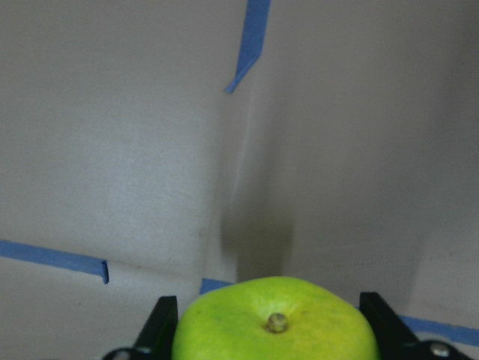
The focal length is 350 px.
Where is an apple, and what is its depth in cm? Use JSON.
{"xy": [278, 318], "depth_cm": 12.3}
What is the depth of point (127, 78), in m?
0.16
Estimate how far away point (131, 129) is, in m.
0.17
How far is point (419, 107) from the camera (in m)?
0.15
